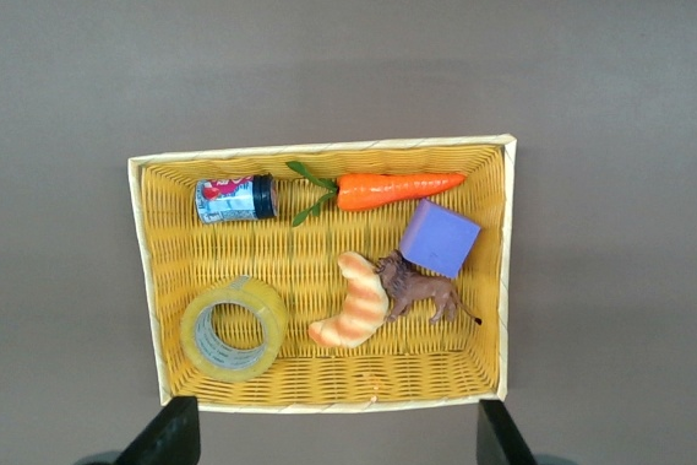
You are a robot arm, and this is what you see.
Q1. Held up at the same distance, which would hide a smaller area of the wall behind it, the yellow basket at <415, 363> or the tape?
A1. the tape

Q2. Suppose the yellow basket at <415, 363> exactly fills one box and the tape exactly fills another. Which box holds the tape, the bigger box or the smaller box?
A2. the smaller box

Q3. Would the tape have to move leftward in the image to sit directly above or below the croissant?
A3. no

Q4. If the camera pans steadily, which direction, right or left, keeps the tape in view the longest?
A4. left

